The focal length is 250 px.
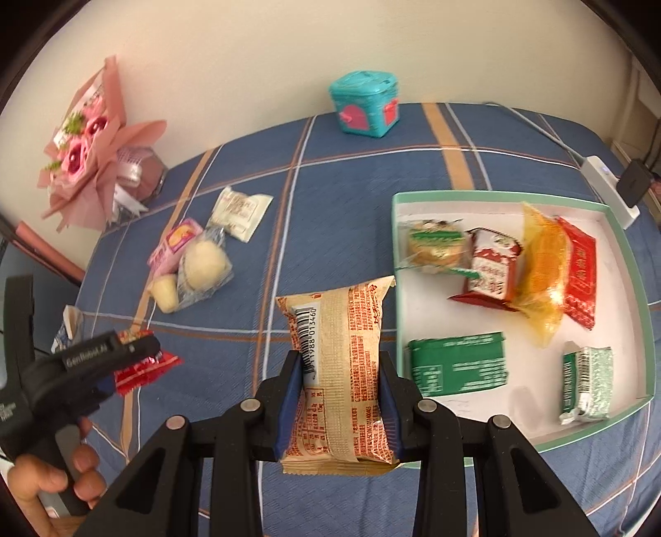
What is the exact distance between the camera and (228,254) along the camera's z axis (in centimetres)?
29.1

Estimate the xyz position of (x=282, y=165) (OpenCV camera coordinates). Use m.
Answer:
(-0.077, -0.183, 0.332)

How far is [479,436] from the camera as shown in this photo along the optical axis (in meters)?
0.064

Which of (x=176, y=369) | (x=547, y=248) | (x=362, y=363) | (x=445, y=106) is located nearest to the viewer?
(x=362, y=363)

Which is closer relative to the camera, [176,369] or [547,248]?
[547,248]

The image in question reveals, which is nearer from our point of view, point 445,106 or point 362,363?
point 362,363

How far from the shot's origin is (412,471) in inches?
6.17

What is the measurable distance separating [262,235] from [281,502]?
0.934 feet

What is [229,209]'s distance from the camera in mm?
298

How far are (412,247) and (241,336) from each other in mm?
182

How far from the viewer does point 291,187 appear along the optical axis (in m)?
0.305

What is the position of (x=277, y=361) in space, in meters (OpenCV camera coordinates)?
(-0.053, 0.065, 0.222)

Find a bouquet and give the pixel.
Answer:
[89, 149]

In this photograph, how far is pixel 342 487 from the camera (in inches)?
6.40

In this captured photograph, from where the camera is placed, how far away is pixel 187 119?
1.190 ft

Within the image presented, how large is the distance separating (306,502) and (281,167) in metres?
0.399

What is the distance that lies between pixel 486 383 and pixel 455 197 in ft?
0.567

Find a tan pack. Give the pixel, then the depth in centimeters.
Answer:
(342, 371), 10.3 centimeters

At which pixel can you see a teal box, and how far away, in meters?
(366, 103), 0.262 meters

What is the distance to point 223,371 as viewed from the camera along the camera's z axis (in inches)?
9.08
